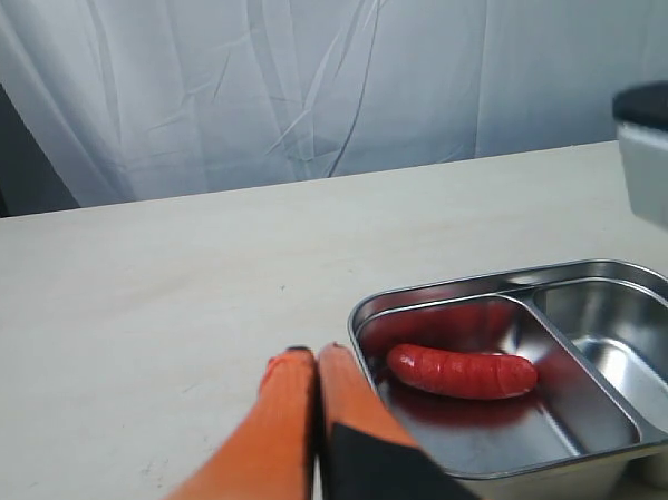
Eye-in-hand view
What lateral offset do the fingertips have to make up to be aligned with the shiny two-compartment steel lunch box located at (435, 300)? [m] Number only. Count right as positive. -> 0.084
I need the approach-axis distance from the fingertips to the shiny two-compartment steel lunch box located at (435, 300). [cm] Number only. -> 23.5
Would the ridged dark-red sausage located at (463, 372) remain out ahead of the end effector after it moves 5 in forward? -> Yep.
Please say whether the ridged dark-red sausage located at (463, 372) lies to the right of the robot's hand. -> Yep.
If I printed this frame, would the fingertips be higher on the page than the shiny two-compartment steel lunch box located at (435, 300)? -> Nope.
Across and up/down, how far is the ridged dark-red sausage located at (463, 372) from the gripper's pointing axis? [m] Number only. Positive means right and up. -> (0.096, -0.128)
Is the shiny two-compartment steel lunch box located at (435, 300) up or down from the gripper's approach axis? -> down
